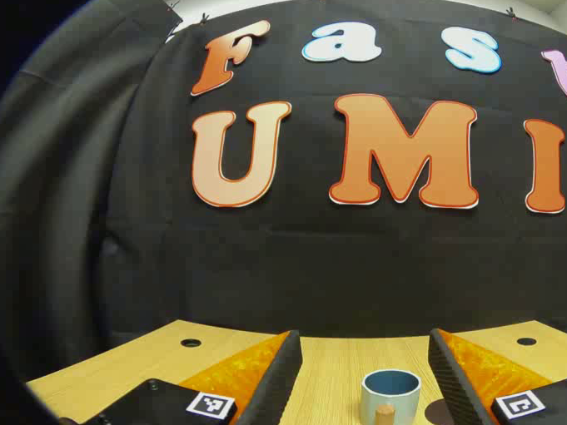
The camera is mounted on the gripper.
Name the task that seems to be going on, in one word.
Grasping
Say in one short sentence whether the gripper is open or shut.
The gripper is open.
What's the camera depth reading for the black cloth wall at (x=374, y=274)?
64.1 centimetres
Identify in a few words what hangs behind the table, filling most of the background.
A black cloth backdrop
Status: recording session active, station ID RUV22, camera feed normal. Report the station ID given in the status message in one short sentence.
The station ID is RUV22.
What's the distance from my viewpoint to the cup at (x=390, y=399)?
21.9 centimetres
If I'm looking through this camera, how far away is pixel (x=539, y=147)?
50.0 centimetres
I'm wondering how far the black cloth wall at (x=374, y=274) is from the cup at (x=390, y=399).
44.5 centimetres
